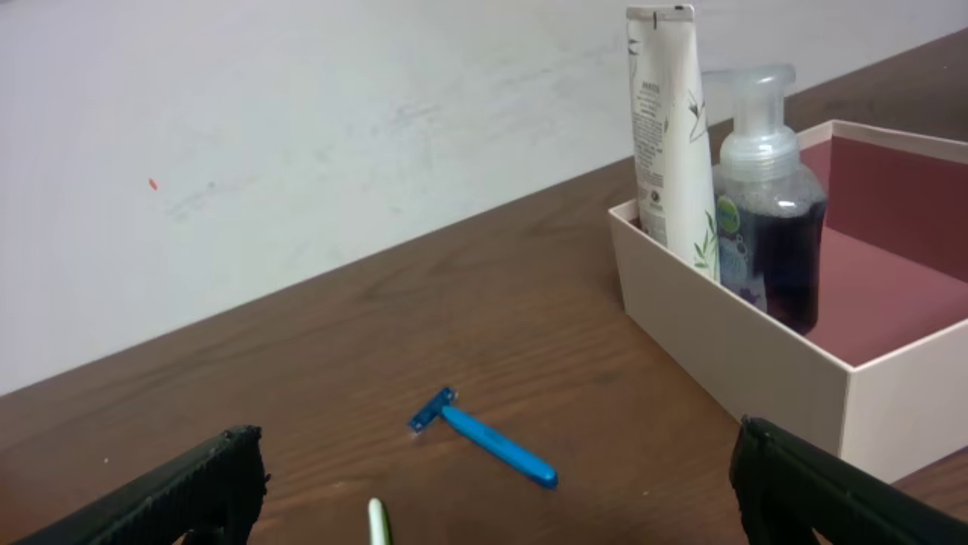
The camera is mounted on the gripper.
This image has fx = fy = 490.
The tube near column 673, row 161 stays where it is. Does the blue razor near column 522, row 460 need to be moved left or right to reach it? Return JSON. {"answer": "right"}
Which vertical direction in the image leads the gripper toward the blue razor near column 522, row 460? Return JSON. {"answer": "down"}
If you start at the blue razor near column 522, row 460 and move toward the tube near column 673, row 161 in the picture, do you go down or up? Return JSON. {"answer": "up"}
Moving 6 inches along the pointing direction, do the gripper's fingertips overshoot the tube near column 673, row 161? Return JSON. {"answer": false}
